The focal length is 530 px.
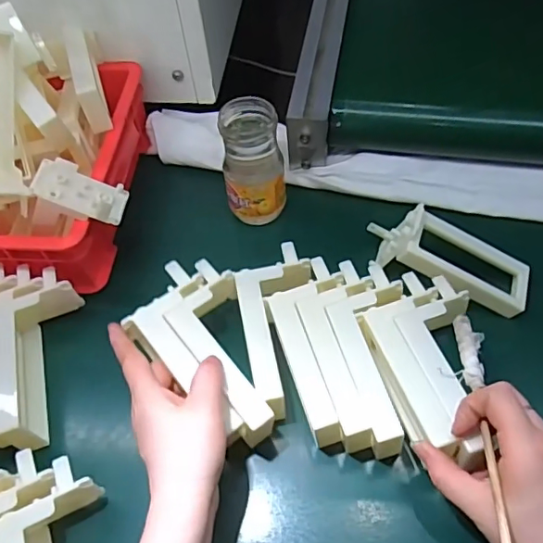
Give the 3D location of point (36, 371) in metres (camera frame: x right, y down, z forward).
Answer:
(-0.211, 0.089, 0.476)

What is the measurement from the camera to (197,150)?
0.610 m

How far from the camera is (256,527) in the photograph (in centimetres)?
39.5

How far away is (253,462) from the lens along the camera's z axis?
16.57 inches

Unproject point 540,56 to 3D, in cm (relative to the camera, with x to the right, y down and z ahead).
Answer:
(47.8, -38.1, 94.1)

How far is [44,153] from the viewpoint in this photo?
491mm

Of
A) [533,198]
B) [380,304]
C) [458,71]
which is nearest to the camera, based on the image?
[380,304]

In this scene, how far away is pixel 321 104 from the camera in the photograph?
1.741ft

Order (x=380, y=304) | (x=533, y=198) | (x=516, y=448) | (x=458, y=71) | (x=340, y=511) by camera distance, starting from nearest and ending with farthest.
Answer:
1. (x=516, y=448)
2. (x=340, y=511)
3. (x=380, y=304)
4. (x=533, y=198)
5. (x=458, y=71)

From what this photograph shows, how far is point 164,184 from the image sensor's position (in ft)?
1.954

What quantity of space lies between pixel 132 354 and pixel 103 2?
388mm

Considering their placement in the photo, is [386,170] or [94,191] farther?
[386,170]

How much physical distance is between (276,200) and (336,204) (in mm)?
71

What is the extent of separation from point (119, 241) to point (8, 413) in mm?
206

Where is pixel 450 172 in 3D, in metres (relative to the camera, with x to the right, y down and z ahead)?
(0.189, -0.104, 0.558)

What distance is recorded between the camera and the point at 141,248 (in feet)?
1.811

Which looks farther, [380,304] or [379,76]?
[379,76]

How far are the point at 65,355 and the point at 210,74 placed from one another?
344 mm

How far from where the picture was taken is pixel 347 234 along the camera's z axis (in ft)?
1.802

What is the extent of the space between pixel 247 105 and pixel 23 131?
8.14 inches

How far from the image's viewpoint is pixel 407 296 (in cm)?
44.2

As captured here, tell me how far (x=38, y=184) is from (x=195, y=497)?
0.287 meters
